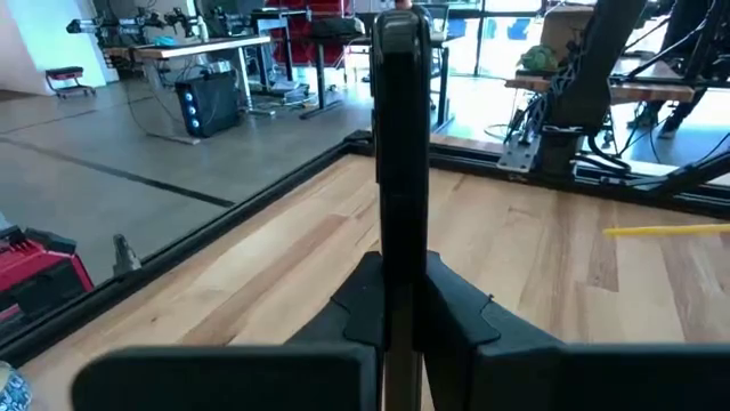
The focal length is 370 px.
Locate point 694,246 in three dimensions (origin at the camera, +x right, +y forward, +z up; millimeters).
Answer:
(399, 446, -45)

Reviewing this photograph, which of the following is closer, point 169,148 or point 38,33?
point 169,148

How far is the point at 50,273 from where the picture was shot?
4.081ft

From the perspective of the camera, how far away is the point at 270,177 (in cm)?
262.8

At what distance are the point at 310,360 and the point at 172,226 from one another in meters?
2.319

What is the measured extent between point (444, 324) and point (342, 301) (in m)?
0.021

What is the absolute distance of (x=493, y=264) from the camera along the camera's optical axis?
0.422 metres

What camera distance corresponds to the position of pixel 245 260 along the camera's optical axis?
1.411ft

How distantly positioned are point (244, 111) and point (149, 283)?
153.28 inches

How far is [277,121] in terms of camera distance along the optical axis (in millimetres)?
3796

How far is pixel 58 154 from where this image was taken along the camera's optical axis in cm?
315.5

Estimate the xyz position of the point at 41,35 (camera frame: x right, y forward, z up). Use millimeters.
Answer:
(-3964, 4449, 2101)

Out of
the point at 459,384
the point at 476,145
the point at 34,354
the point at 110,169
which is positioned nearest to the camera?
the point at 459,384

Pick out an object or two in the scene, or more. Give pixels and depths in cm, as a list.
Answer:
- phone [402, 148]: 7.9 cm

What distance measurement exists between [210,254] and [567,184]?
0.523 metres

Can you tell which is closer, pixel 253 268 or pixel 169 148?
pixel 253 268

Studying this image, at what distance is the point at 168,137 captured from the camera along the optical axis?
344.0 centimetres

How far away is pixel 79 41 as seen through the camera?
471.4cm
